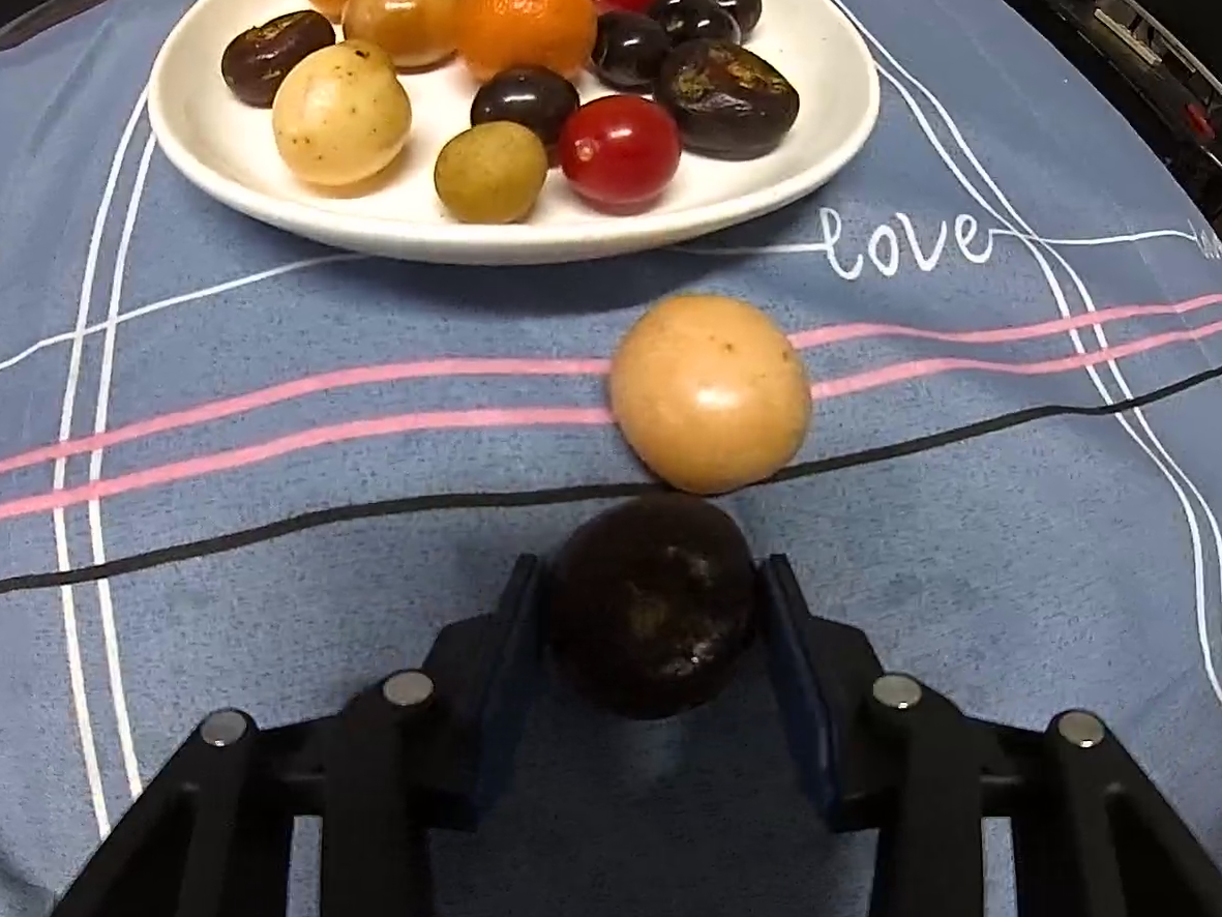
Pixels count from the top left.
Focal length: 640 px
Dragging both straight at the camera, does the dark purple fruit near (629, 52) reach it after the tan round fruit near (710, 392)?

yes

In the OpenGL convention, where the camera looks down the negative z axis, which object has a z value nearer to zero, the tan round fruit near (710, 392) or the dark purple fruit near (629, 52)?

the tan round fruit

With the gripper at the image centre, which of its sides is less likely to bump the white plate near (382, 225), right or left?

right

